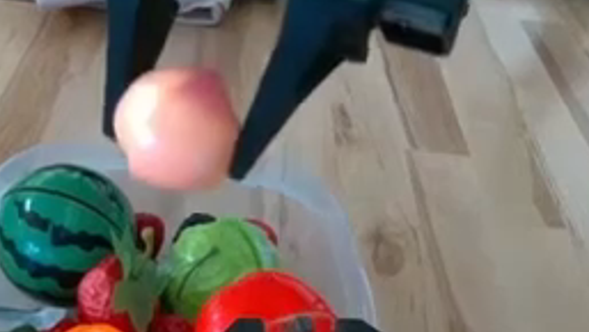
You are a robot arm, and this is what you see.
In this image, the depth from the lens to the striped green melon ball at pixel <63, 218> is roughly 30.7 cm.
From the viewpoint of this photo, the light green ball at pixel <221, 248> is 30.2 cm away.
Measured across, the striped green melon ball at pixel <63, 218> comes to 5.9 cm.
